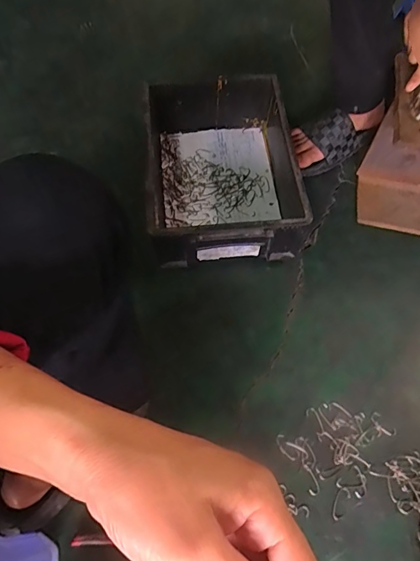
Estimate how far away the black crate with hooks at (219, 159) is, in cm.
74.6
